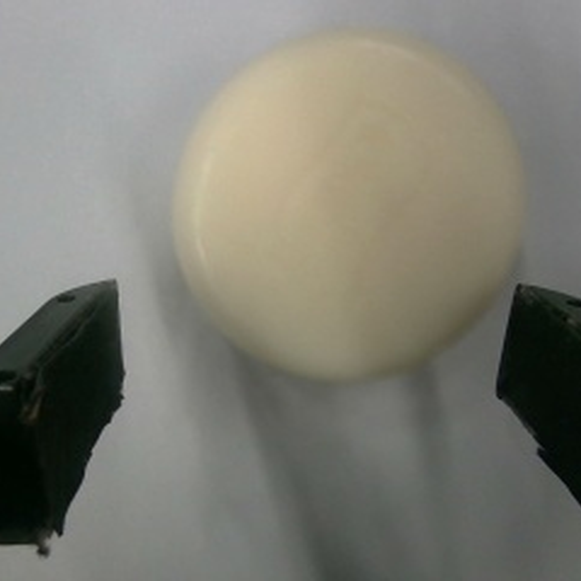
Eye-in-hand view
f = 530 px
<question>Set the gripper width for the white soap: how wide is it?</question>
<answer>It's about 2.5 inches across.</answer>
